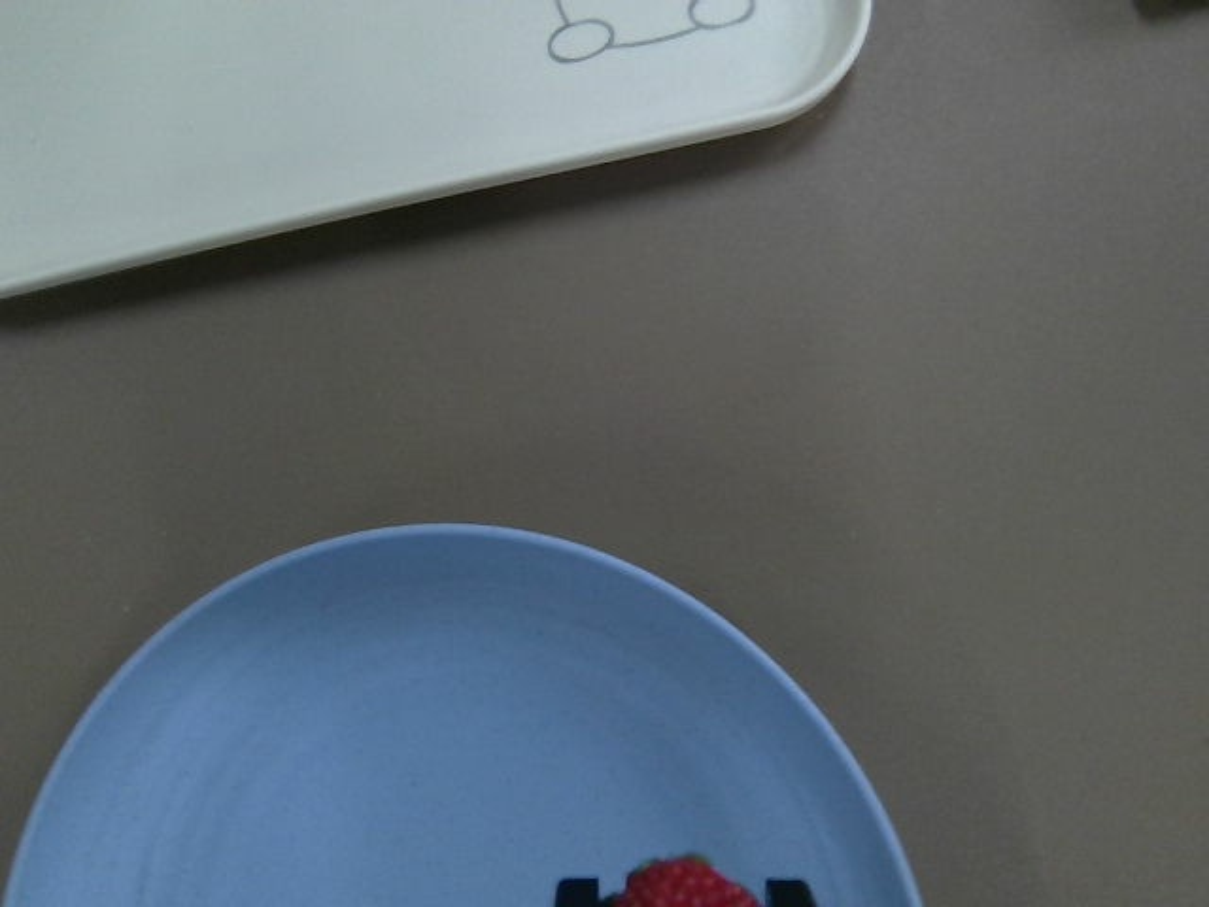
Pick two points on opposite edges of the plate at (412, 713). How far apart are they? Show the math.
True size ≈ 18.0 cm
Edges: (85, 716), (818, 716)
Size in the image = 818 - 85 = 733 px
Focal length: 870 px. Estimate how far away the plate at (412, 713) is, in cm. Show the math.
Depth = focal length · true size / size in the image = 870 · 18.0 / 733 = 21.4 cm
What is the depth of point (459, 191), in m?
0.249
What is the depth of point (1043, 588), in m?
0.223
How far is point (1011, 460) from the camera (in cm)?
22.8
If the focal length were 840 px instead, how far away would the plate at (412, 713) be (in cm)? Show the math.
Depth = focal length · true size / size in the image = 840 · 18.0 / 733 = 20.6 cm
